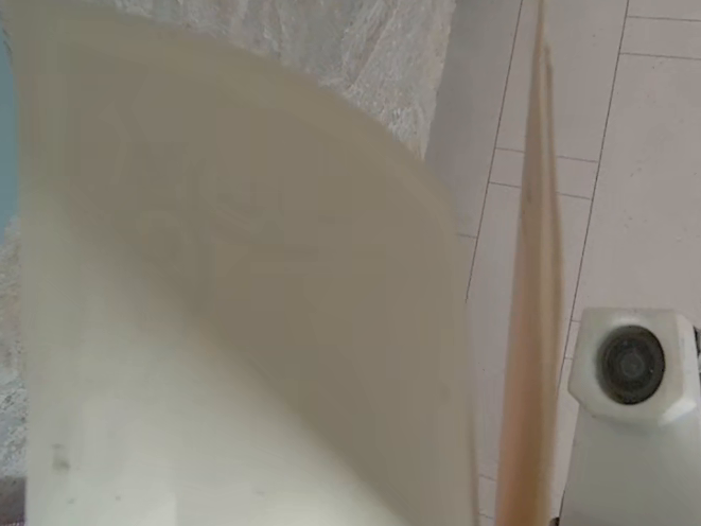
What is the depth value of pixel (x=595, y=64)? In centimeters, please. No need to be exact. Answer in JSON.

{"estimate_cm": 69}

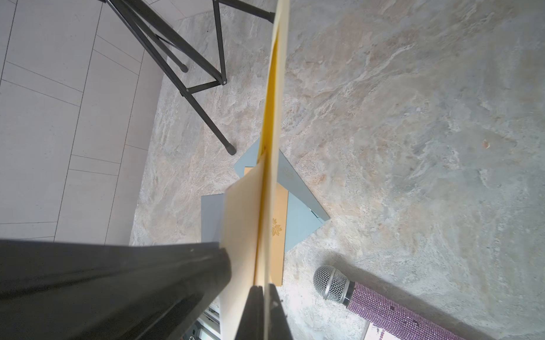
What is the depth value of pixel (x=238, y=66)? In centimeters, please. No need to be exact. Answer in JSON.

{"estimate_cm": 52}

